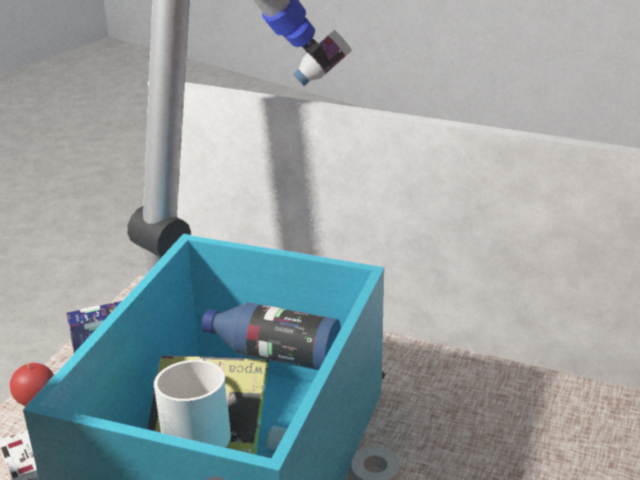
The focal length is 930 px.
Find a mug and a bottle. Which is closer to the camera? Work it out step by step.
Mug: at (194, 412), depth ≈ 107.7 cm
Bottle: at (333, 54), depth ≈ 161.4 cm
Compare the depths: 107.7 < 161.4
Closer to the camera: mug
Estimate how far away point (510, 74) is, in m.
3.928
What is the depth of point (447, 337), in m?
1.600
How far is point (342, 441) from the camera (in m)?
1.178
